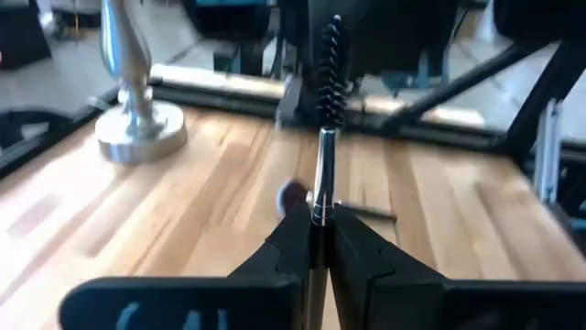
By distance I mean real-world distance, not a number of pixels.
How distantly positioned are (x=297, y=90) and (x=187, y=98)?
21.9cm

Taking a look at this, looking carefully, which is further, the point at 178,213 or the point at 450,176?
the point at 450,176

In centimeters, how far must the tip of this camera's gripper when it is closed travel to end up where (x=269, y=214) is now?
26.7

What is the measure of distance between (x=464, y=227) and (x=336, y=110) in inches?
14.33

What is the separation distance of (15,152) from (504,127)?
2.536 ft

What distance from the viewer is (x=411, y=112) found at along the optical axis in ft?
1.70

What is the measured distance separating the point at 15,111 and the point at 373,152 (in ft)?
1.78

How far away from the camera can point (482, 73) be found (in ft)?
1.49

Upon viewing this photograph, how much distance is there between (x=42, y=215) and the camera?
339 mm

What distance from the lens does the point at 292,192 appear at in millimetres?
383

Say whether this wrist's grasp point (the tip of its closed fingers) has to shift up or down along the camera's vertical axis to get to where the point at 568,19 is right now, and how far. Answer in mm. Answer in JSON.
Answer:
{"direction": "up", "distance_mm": 81}

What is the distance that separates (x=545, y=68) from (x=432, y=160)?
208 mm

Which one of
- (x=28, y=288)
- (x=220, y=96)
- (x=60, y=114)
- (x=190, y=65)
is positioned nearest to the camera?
(x=28, y=288)

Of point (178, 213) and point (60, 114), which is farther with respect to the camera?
point (60, 114)

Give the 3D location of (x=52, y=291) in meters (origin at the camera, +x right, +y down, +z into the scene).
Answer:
(-0.224, 0.113, 0.271)

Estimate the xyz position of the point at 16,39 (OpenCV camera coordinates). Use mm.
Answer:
(-2479, -1144, 2625)

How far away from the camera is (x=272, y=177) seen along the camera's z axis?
42.7cm

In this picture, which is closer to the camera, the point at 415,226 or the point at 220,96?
the point at 415,226

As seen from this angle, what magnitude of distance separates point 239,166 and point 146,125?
151mm

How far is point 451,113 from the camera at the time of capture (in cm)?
63.6

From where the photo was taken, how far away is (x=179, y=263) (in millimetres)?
305

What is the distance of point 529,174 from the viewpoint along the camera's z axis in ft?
1.59

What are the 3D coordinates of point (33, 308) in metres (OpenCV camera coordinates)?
(-0.230, 0.123, 0.258)

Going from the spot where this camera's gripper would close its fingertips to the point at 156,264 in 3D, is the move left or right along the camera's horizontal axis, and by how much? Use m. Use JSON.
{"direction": "left", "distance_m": 0.152}

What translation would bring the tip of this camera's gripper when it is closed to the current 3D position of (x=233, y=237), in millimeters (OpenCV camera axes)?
(-79, 60, 227)

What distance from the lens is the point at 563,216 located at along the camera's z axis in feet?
1.34

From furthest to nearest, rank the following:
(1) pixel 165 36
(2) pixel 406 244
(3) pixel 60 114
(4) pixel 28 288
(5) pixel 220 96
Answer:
(1) pixel 165 36 → (5) pixel 220 96 → (3) pixel 60 114 → (2) pixel 406 244 → (4) pixel 28 288
